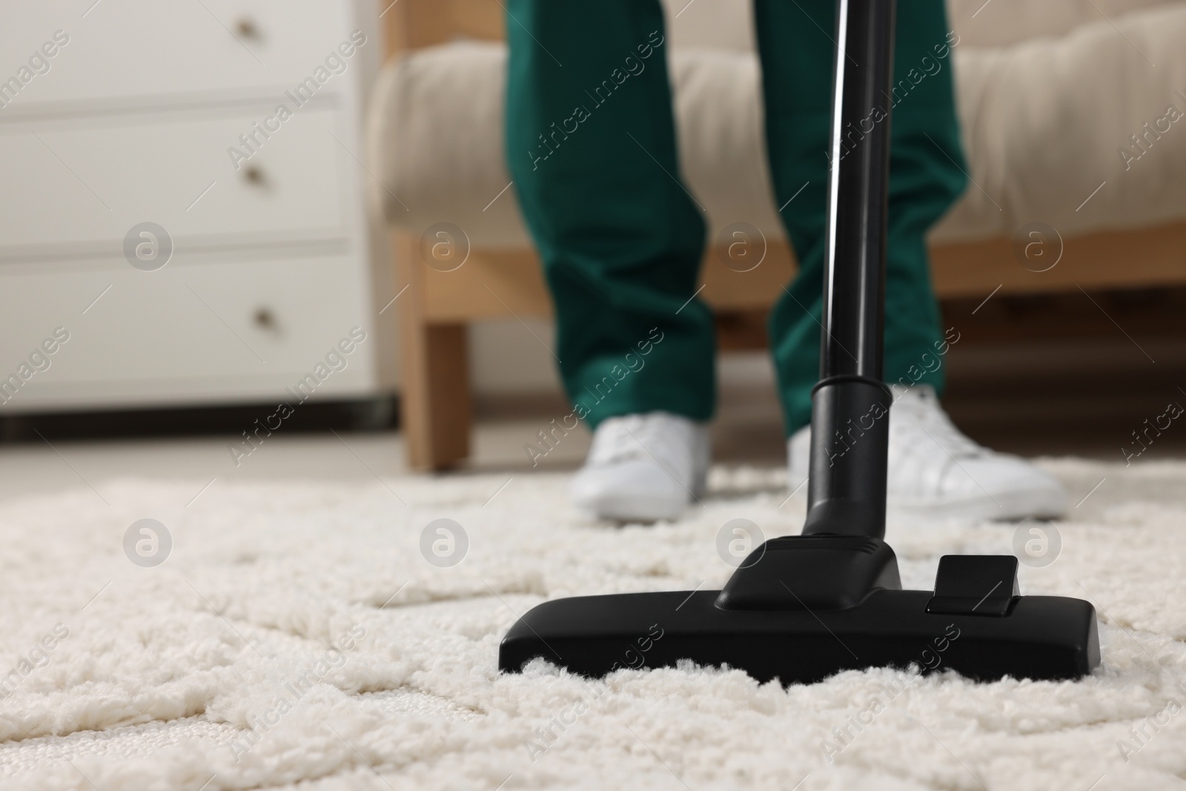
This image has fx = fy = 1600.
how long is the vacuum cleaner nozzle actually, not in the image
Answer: 306 mm
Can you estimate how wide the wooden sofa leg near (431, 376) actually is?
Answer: 75 mm
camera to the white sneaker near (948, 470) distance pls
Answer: 1181 mm
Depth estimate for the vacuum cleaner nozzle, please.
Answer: 826 mm
